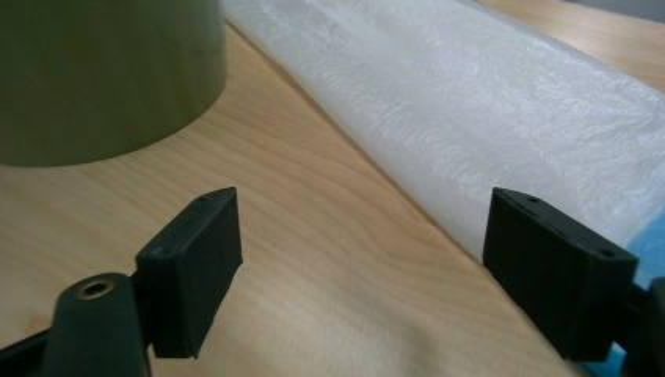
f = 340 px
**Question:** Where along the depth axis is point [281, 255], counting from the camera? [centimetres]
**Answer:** approx. 14.8 cm

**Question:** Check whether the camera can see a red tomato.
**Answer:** nope

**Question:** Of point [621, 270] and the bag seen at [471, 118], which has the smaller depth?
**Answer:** point [621, 270]

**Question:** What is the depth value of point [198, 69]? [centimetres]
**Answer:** approx. 19.1 cm

